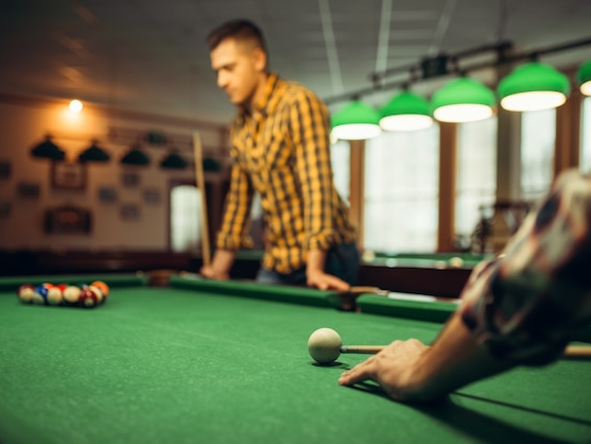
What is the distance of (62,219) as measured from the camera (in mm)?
9926

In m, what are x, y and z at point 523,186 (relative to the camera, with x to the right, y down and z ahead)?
(3.38, -0.53, 8.35)

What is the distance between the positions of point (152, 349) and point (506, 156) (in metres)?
7.41

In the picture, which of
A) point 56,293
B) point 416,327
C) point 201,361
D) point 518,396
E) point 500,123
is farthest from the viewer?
point 500,123

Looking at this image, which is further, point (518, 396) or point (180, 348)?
point (180, 348)

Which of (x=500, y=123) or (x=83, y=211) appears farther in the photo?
(x=83, y=211)

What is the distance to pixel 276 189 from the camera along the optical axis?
9.02ft

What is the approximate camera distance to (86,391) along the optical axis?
973mm

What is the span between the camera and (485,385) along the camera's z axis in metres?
1.05

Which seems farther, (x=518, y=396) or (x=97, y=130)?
(x=97, y=130)

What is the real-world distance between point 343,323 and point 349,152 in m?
9.29

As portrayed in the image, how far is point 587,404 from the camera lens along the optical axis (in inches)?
36.4

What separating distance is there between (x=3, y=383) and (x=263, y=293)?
1470 millimetres

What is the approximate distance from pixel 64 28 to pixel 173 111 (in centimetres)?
449

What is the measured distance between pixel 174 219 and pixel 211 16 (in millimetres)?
6298

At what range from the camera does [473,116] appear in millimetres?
4710

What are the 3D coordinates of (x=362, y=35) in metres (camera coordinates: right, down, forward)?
(0.75, -2.09, 6.34)

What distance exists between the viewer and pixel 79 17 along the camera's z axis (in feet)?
19.1

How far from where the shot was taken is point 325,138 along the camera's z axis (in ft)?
8.41

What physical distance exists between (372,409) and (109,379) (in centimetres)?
50

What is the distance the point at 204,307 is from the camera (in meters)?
2.21

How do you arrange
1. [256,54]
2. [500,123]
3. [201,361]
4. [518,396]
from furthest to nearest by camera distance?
1. [500,123]
2. [256,54]
3. [201,361]
4. [518,396]

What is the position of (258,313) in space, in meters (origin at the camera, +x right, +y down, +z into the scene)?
(-0.13, 0.33, 2.02)
